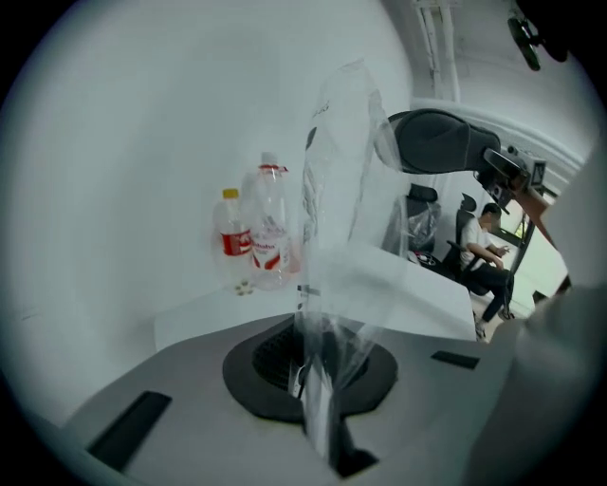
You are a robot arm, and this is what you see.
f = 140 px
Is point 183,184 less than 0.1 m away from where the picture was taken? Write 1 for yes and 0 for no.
0

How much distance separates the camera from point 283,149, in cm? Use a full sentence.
From where the picture was taken, point 283,149 is about 31.1 cm away.

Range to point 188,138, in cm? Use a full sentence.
Relative to the camera, point 188,138 sits at a depth of 16.9 cm.

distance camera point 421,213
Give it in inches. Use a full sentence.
Point 421,213 lies at roughly 49.5 in from the camera.

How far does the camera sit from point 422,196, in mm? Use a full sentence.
From the viewpoint of this photo, point 422,196 is 1252 mm away.

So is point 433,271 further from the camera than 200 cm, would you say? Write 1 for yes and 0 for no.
0

